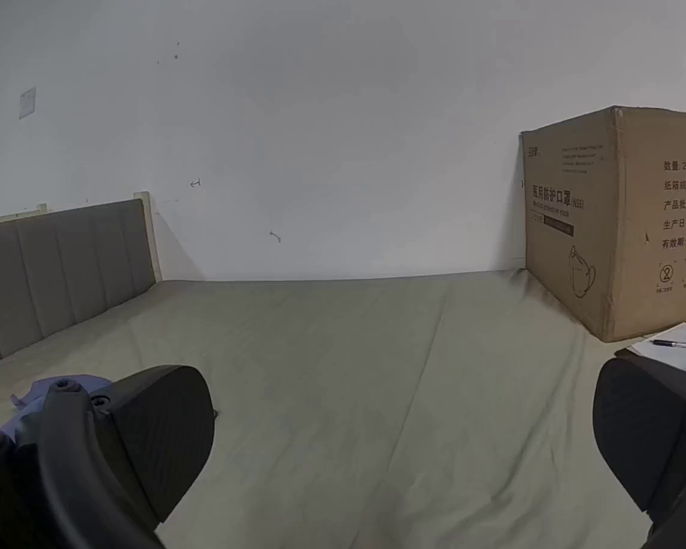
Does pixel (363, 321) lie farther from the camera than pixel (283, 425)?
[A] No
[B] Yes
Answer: B
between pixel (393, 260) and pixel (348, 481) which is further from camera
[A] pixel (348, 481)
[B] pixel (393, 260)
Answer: B
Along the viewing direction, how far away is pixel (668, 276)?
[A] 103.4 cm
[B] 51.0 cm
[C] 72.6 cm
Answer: B
